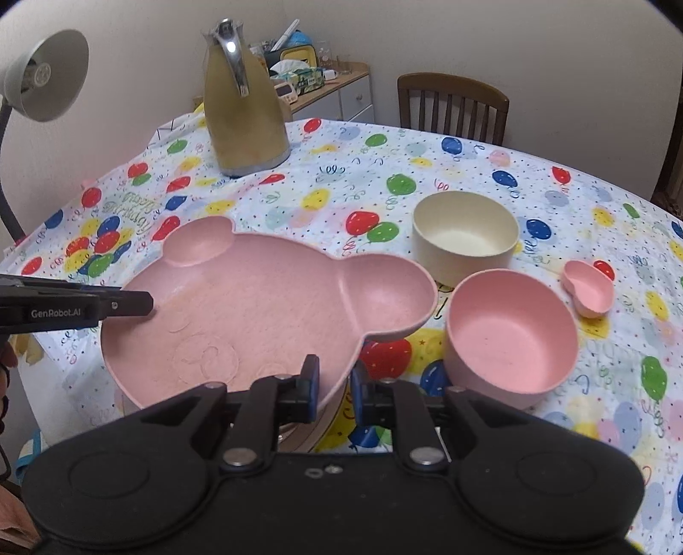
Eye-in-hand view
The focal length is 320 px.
[request] I need the actual distance from the cream bowl @ (465, 238) to the surface at (284, 91), not the on-screen one.
[reply] ~67.0 cm
[request] Where along the depth axis is the cream bowl @ (465, 238), counting from the camera?
[reply] ~34.6 cm
[request] What's the depth of the small pink dish @ (588, 294) in this frame?
[reply] ~27.3 cm
[request] Estimate the true distance between the pink bear-shaped plate @ (255, 299) and the pink bowl @ (512, 337).
[reply] ~22.3 cm
[request] the depth at the wooden chair @ (452, 106)?
[reply] ~101.0 cm
[request] Tell me how far into the scene the pink bowl @ (512, 337) sits, measured from the camera.
[reply] ~25.6 cm
